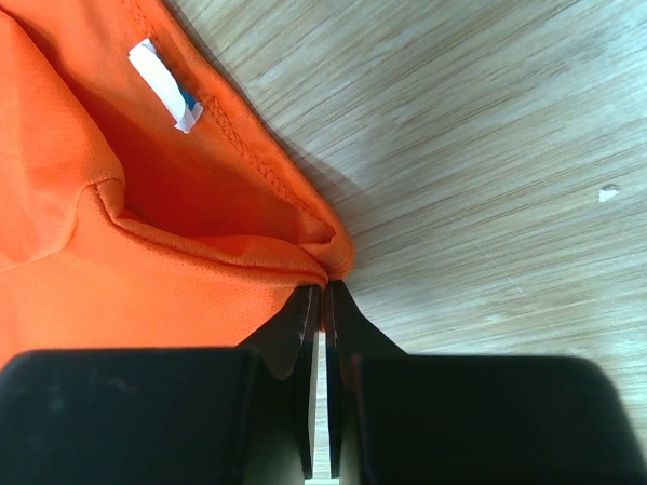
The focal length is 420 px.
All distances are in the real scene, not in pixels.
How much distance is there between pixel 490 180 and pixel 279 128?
6.1 centimetres

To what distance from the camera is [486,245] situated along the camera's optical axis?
0.121 meters

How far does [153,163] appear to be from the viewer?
14.5cm

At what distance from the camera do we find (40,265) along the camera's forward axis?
194mm

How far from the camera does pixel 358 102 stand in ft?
0.365

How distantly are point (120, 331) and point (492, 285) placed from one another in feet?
0.547

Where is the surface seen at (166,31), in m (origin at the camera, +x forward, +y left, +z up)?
(0.117, 0.044, 0.059)

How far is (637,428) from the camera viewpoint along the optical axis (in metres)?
0.138

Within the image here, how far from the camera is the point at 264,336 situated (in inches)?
3.57

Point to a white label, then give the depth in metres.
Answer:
[167, 85], 0.121 metres

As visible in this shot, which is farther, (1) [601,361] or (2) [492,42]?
(1) [601,361]

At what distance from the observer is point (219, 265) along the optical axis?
141 mm

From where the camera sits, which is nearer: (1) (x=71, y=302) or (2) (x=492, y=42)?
(2) (x=492, y=42)

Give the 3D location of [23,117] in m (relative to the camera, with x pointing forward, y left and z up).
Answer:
(0.143, 0.102, 0.043)

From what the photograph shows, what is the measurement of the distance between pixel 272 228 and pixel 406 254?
0.146 ft

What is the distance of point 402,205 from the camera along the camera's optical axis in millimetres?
124

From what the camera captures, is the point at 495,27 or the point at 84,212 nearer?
the point at 495,27

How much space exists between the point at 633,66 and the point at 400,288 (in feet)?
0.282
